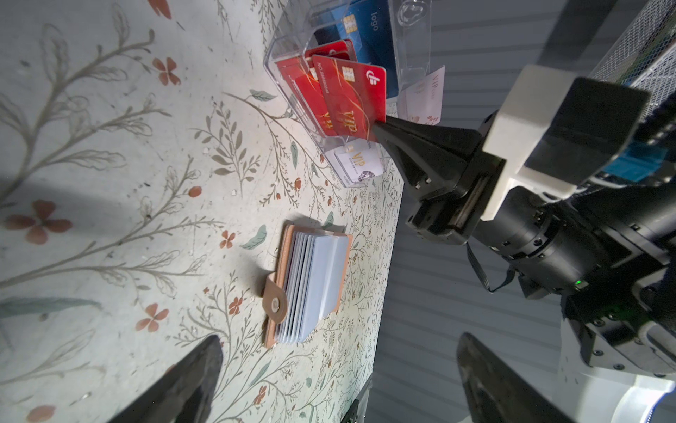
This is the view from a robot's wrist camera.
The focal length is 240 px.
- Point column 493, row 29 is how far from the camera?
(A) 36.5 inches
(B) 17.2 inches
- (B)
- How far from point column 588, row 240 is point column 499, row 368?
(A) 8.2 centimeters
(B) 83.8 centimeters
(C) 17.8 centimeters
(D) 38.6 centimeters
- (C)
